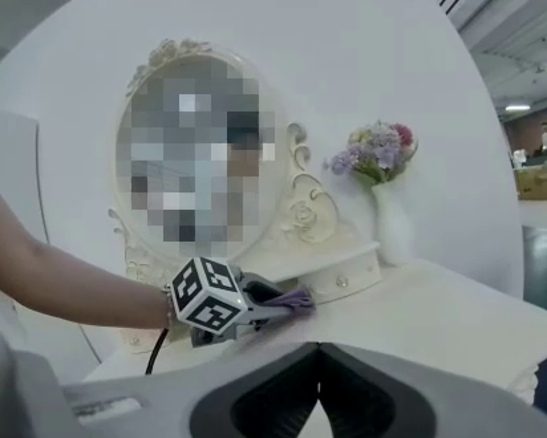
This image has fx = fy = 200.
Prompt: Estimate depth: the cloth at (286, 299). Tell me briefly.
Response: Around 34.5cm.

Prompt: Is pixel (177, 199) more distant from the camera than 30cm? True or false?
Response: True.

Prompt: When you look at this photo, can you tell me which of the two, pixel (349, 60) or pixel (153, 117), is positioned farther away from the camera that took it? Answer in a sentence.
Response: It's pixel (153, 117).

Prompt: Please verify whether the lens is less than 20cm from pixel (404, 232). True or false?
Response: False.

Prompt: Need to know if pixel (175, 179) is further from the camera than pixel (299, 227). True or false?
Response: True.

